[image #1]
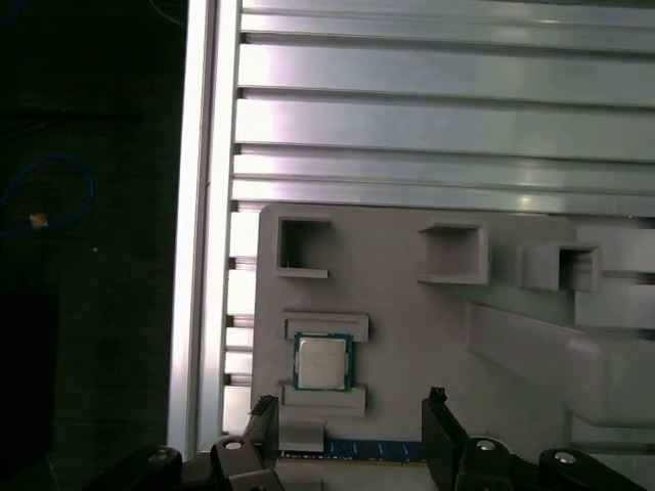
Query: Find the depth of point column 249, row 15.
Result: 287 mm
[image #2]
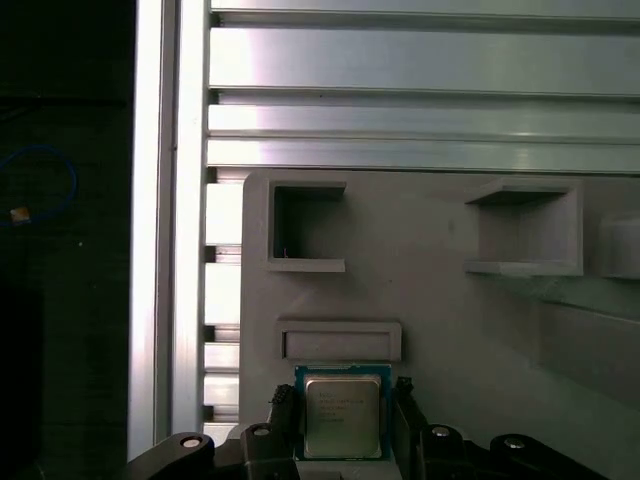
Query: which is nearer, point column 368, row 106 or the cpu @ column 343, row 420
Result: the cpu @ column 343, row 420
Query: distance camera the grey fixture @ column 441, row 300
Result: 193 mm
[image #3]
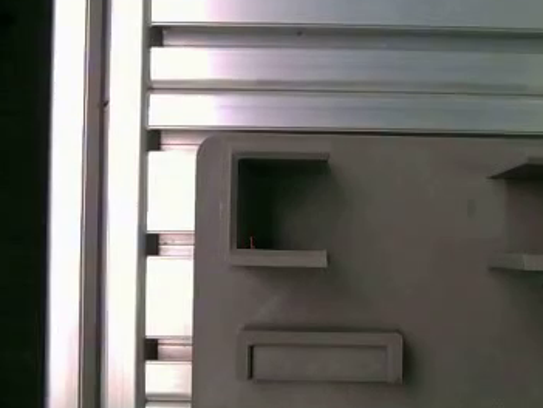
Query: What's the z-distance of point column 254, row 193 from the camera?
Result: 221 mm
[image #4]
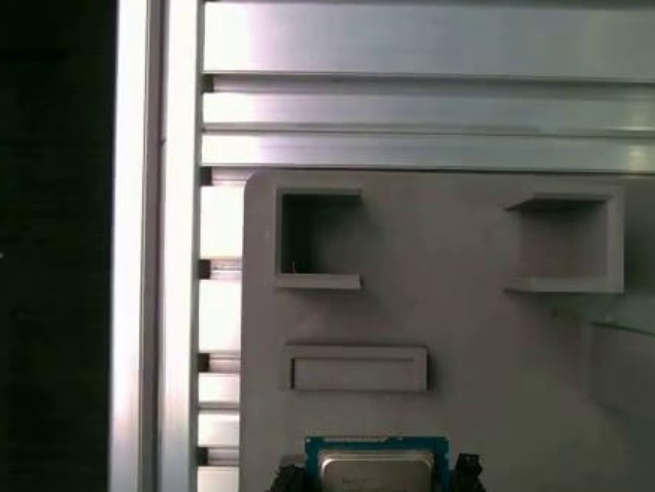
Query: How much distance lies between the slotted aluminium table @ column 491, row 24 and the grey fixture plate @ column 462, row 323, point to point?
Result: 130 mm
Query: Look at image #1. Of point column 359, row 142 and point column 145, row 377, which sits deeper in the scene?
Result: point column 145, row 377
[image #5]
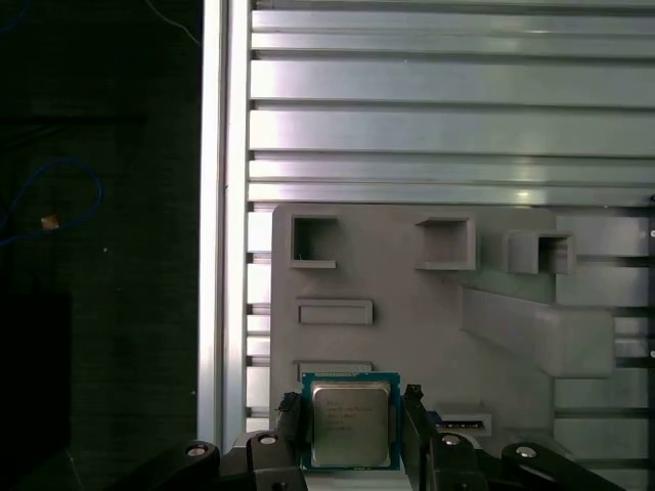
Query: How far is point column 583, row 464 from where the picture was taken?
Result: 317 mm
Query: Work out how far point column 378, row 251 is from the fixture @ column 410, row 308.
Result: 49 mm
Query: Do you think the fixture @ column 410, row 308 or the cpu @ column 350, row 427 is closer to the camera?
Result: the cpu
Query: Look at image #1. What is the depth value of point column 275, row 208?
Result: 279 mm
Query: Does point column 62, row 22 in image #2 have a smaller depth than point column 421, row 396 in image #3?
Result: nope
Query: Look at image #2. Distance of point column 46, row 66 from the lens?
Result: 1062 mm
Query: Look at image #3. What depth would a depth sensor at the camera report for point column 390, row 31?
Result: 238 mm
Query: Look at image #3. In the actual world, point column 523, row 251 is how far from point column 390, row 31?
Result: 98 mm
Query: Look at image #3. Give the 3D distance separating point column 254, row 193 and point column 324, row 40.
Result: 69 mm
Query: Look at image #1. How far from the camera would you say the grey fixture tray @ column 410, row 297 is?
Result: 275 mm
